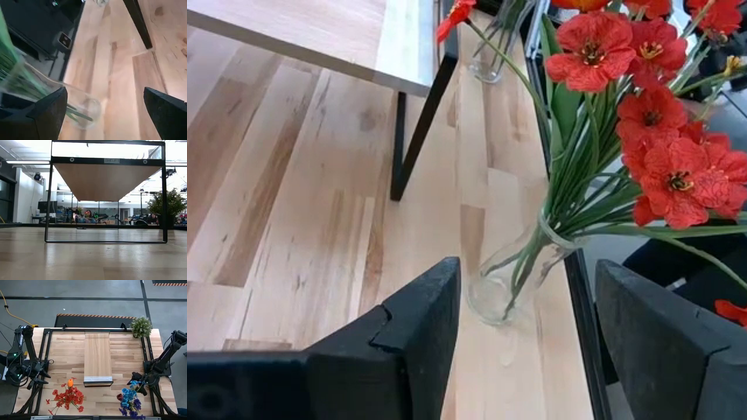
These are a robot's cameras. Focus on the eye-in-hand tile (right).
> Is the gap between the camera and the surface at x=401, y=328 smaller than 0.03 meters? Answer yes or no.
no
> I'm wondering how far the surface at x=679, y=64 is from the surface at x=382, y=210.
approx. 30.0 centimeters
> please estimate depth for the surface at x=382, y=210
approx. 40.0 centimeters
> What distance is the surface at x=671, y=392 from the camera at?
approx. 6.5 centimeters
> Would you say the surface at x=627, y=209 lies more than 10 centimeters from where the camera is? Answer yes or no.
yes
